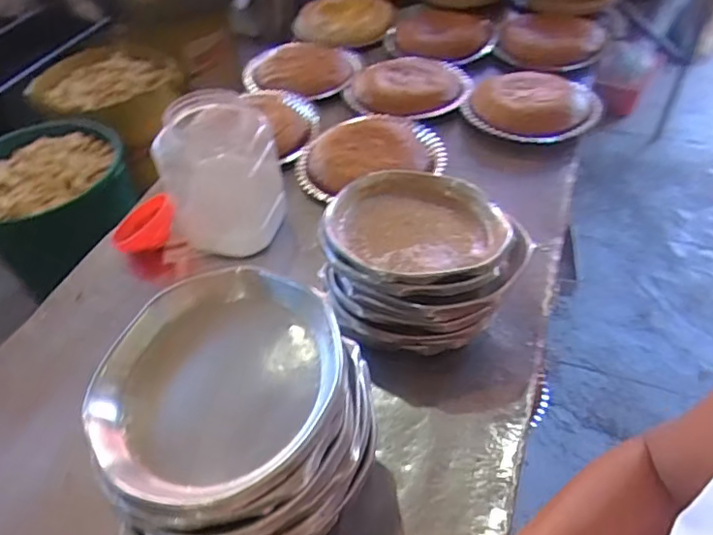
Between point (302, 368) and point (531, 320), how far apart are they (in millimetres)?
312

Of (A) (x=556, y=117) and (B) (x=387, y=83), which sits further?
(B) (x=387, y=83)

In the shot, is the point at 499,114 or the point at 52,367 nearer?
the point at 52,367

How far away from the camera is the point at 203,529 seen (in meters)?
0.388

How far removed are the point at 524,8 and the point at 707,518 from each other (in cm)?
112.5

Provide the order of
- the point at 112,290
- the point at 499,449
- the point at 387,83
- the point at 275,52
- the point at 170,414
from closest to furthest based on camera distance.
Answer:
the point at 170,414 → the point at 499,449 → the point at 112,290 → the point at 387,83 → the point at 275,52

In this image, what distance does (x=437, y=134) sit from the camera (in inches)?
34.96

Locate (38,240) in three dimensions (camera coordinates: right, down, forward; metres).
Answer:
(-0.799, -0.067, 1.410)

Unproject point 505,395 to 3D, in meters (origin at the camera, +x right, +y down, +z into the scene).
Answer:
(0.159, 0.138, 0.602)

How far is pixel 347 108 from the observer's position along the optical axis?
965 mm

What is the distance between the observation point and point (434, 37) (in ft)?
3.719

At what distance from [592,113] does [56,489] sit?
88.4 cm

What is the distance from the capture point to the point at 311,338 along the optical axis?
0.465 metres

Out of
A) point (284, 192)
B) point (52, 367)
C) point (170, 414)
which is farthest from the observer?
point (284, 192)

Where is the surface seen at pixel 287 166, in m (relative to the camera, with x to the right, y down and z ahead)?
(-0.109, -0.159, 0.884)

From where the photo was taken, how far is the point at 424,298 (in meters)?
0.558

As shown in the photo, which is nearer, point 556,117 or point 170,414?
point 170,414

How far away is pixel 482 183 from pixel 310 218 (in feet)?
0.876

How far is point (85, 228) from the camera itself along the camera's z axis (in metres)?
1.462

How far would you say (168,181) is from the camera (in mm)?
696

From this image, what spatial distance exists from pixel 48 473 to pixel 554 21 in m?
1.124

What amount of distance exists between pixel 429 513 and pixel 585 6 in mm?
1081

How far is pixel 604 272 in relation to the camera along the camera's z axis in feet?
5.881
